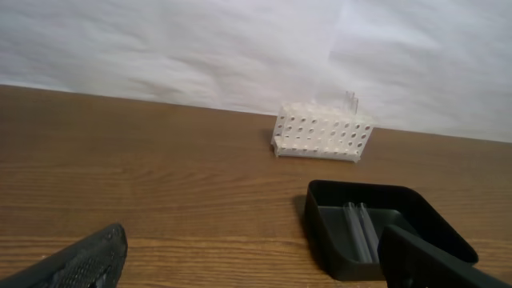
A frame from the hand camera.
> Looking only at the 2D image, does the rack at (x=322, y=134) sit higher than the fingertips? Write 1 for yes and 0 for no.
1
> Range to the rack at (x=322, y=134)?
0.50 metres
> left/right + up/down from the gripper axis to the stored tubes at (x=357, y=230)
0.14 metres to the right and 0.19 metres down
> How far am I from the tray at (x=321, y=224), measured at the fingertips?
0.25 metres
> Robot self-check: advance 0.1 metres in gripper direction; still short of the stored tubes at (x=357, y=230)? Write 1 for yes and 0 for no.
1
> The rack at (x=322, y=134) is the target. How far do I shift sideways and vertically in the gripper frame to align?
0.11 metres to the right and 0.13 metres down
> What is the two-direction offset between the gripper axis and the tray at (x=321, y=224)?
0.08 metres to the right and 0.16 metres down
